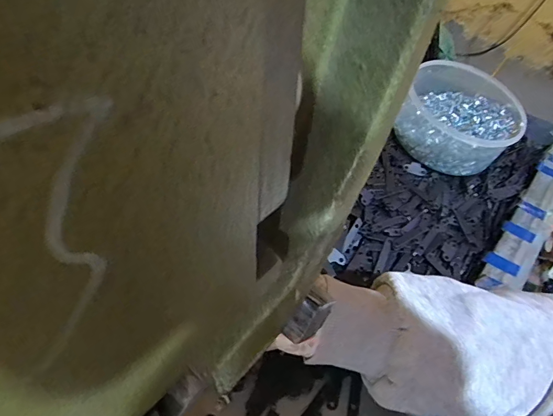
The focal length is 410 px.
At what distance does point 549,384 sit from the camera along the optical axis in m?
0.284

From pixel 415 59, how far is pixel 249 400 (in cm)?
29.1

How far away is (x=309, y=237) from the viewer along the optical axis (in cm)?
15.0

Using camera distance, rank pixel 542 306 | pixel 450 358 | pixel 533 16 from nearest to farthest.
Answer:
pixel 450 358
pixel 542 306
pixel 533 16

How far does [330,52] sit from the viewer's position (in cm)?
13.9

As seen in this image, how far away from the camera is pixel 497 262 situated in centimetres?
41.4

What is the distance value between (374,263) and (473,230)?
132 mm

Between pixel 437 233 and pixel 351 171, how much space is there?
1.119 ft

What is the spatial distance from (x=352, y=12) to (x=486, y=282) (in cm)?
34.3

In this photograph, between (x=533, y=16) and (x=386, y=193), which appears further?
(x=533, y=16)

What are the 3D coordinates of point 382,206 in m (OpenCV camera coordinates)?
(0.119, -0.001, 0.455)

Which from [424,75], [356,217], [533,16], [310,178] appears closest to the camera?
[310,178]

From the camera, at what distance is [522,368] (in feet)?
0.937

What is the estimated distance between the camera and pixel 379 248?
0.423 metres

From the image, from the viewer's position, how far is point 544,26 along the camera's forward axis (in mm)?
2308

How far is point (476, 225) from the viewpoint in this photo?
46.3 centimetres

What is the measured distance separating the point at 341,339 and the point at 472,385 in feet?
0.309

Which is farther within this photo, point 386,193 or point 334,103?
point 386,193

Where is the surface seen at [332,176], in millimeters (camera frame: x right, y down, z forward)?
(20, -11, 145)

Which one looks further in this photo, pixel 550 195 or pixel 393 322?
pixel 550 195

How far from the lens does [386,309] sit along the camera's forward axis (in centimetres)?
29.1

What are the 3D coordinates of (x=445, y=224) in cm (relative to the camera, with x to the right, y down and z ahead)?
(19.1, 1.9, 45.5)

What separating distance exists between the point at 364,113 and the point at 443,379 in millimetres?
219
